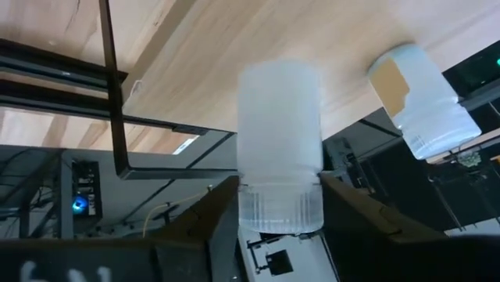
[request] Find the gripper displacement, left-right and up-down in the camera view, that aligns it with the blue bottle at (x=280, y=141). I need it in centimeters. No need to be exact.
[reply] 0 cm right / 2 cm up
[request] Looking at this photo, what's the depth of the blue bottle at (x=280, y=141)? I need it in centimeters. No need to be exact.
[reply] 10 cm
